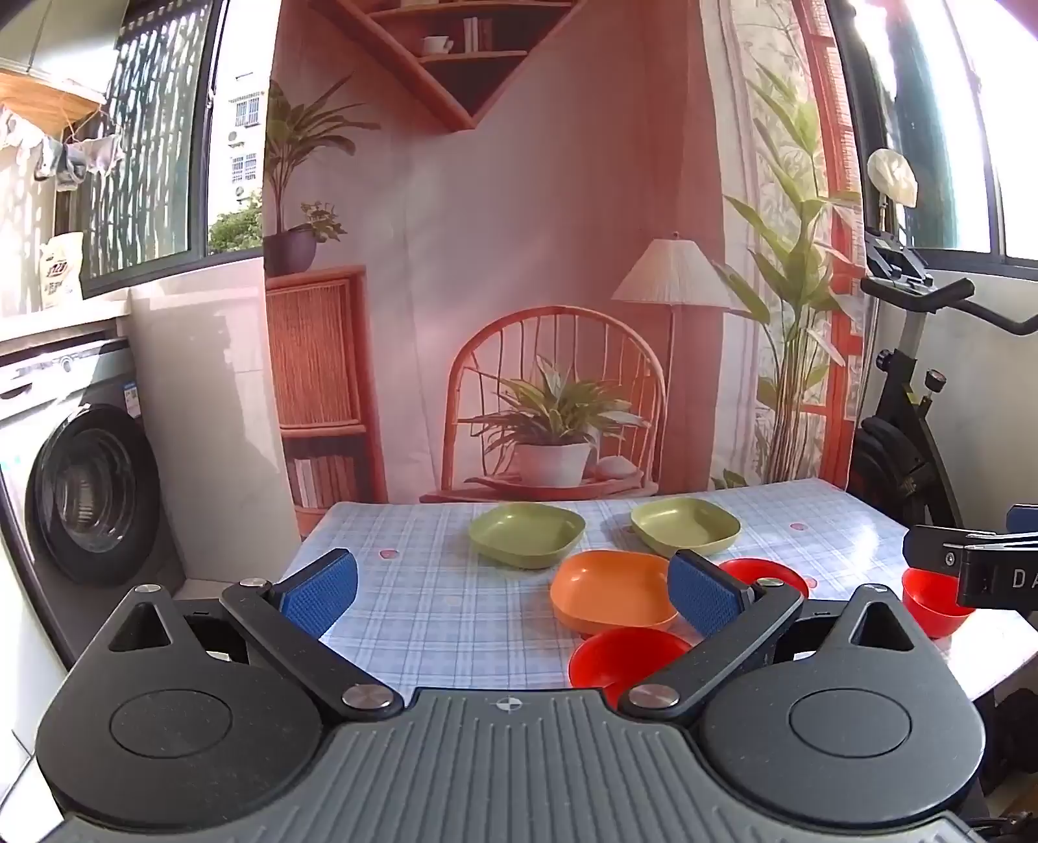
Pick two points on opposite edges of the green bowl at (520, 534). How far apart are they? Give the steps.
True size ≈ 14.8 cm
Edges: (471, 522), (574, 546)
Size in the image = sqrt((574 - 471)^2 + (546 - 522)^2) = 106 px
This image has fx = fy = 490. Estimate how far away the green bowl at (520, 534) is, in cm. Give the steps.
Distance = focal length * true size / size in the image = 490 * 14.8 / 106 = 68.4 cm
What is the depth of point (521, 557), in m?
0.59
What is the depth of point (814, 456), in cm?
93.5
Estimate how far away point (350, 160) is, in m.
0.73
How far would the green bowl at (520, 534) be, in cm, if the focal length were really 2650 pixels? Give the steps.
Distance = focal length * true size / size in the image = 2650 * 14.8 / 106 = 370.0 cm
